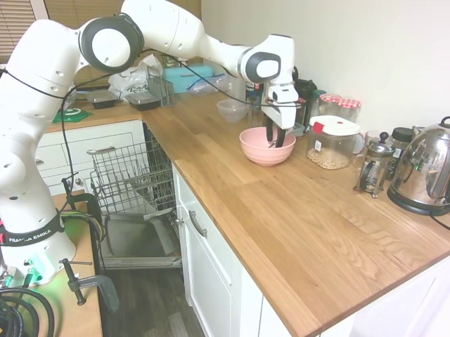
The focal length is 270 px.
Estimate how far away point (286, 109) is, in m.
0.788
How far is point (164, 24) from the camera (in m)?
0.585
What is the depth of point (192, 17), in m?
0.612
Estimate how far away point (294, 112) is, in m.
0.796
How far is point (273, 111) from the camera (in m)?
0.862
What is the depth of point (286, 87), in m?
0.809
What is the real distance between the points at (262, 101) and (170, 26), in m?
0.446
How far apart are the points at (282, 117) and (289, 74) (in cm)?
13.0
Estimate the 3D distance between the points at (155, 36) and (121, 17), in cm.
8.1
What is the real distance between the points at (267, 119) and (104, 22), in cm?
59.0
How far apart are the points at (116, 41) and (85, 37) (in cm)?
5.5
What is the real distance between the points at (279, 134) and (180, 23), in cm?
43.9
